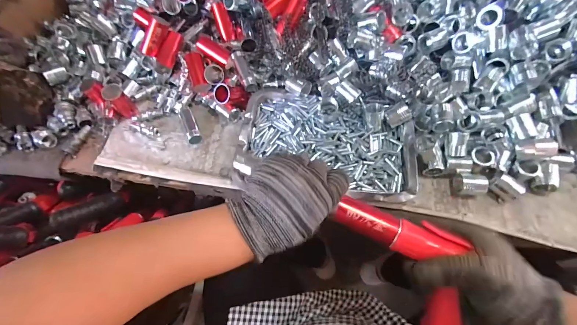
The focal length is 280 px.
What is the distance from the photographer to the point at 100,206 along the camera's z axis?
1.577 feet

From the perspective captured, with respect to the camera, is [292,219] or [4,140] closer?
[292,219]

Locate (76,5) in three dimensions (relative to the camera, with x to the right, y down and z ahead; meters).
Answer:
(-0.408, -0.303, 0.535)

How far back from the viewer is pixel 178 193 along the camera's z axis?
1.800 feet

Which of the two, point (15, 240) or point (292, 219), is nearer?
point (292, 219)

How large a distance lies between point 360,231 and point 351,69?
0.258m

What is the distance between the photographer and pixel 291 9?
0.431 meters

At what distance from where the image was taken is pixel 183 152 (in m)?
0.453

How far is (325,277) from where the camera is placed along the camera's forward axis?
2.985 ft

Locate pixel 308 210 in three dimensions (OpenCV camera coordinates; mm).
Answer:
(18, 42, 245)

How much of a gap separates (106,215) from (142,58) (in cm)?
28.4

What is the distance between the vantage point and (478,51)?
0.420m

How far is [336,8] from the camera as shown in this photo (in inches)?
17.20

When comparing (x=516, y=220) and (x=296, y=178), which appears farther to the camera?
(x=516, y=220)

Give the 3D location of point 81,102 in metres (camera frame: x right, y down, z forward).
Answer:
(-0.364, -0.105, 0.487)

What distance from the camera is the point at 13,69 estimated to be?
41.2cm

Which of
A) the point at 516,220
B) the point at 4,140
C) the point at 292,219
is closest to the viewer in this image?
the point at 292,219

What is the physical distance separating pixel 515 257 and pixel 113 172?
51.2cm

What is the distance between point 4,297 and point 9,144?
38.4 cm

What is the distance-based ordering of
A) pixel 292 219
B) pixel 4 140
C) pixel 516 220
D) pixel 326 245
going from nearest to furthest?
pixel 292 219
pixel 516 220
pixel 4 140
pixel 326 245

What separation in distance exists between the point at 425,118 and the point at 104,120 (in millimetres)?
524

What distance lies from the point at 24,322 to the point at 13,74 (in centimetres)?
39.3

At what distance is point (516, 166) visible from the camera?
0.380 metres
